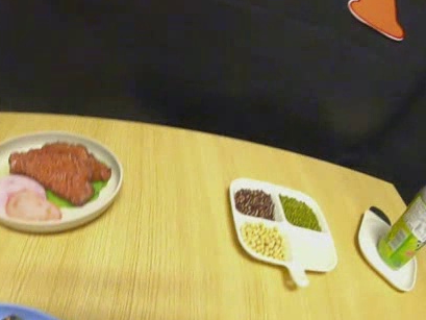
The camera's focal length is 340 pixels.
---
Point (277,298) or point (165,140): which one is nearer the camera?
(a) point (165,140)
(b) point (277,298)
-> b
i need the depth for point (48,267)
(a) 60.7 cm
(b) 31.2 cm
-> b
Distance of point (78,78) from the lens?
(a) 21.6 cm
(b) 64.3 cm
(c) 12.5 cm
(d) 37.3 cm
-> b
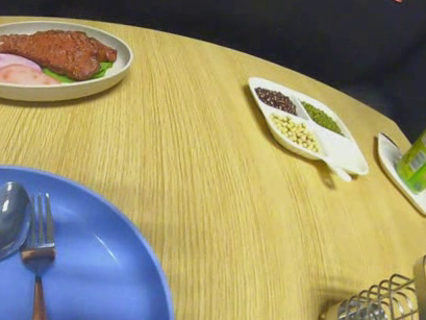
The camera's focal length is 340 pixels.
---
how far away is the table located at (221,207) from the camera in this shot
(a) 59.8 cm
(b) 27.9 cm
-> b
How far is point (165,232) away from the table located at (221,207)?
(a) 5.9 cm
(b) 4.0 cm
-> a
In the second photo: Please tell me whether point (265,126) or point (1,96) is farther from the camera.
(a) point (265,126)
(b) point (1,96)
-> a
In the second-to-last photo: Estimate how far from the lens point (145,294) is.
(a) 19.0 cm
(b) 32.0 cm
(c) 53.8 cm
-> b
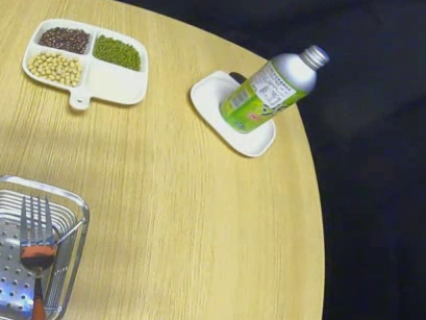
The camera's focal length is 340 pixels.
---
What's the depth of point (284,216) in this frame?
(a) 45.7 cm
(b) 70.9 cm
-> a
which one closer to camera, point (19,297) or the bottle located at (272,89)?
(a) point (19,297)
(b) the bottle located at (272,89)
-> a
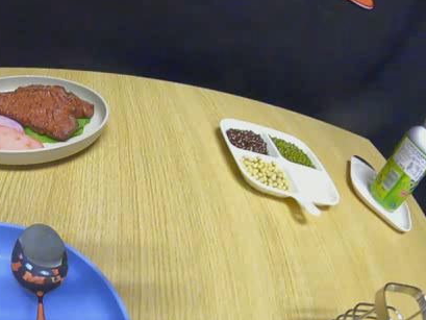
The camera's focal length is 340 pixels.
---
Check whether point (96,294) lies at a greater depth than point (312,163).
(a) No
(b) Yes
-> a
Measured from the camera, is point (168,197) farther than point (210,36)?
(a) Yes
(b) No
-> b
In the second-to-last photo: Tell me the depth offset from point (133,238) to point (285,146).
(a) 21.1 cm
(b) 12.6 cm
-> a
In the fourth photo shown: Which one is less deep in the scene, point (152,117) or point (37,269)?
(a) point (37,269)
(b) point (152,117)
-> a
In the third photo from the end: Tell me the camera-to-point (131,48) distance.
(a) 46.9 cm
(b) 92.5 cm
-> a
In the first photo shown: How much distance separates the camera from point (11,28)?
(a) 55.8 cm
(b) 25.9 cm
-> a
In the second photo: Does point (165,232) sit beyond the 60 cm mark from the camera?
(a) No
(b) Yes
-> a
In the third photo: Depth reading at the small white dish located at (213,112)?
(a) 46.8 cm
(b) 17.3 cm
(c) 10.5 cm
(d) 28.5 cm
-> a
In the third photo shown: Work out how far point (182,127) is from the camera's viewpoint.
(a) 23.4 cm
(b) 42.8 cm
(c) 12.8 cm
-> b
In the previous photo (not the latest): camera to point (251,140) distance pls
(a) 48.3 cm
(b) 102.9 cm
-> a
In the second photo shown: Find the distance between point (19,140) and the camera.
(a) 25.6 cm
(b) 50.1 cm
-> a
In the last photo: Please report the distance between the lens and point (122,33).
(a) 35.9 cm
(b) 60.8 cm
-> b
